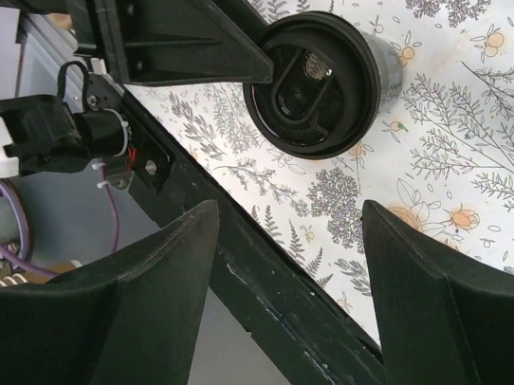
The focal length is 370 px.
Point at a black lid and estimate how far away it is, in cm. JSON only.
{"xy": [316, 110], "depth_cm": 23.0}
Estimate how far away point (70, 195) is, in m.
0.64
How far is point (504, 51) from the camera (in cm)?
25.6
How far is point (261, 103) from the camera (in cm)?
24.9
